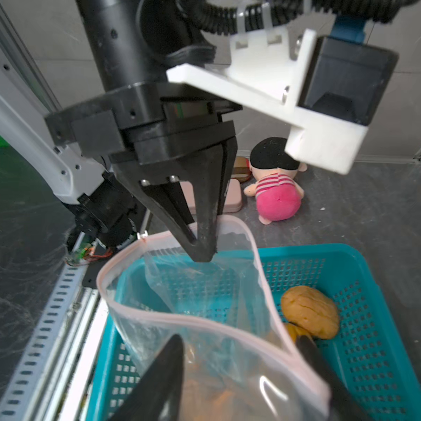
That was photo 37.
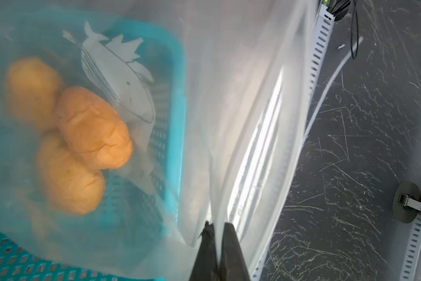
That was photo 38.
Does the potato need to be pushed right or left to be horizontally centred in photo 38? Right
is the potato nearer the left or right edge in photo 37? Right
